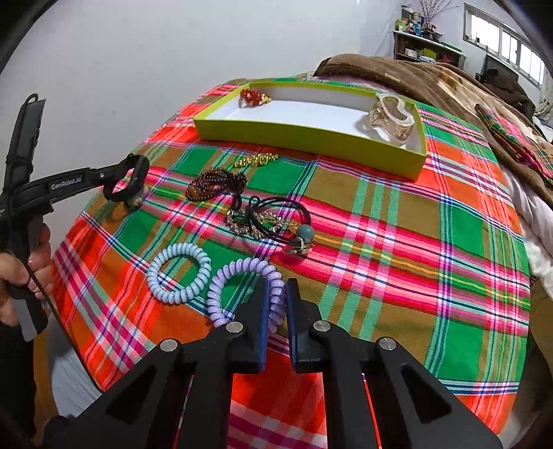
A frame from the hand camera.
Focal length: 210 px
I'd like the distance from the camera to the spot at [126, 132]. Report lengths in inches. About 26 inches.
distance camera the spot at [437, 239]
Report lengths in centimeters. About 14 centimeters.
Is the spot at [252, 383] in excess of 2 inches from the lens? Yes.
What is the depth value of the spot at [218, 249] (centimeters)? About 16 centimeters.
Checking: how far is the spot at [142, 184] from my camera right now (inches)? About 8 inches.
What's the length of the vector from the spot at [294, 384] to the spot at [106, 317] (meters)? About 0.17 meters.
